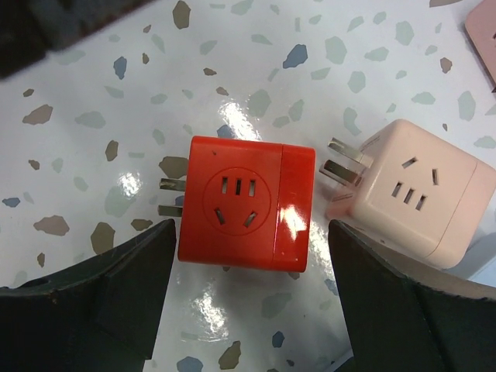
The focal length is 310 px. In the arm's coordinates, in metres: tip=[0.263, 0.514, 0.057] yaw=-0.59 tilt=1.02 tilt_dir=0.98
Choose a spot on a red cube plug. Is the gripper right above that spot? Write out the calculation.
Red cube plug: at (246, 208)
Going straight down, the gripper lands at: (251, 227)
Gap right in the picture ≈ -0.001 m
Gap up in the picture ≈ 0.007 m
Picture right, in the arm's axes = (cos(yaw), sin(yaw)) = (cos(-0.59), sin(-0.59)) = (0.831, -0.556)
Picture up, in the arm's axes = (-sin(yaw), cos(yaw)) = (0.556, 0.831)
Move = gap right * picture right + gap up * picture up = -0.001 * (0.831, -0.556) + 0.007 * (0.556, 0.831) = (0.003, 0.006) m
Target = tip + move = (0.263, 0.514) + (0.003, 0.006) = (0.266, 0.520) m
Length of the move = sqrt(0.003^2 + 0.006^2) = 0.007 m
Lined up (within 0.02 m)? 0.007 < 0.02, so yes
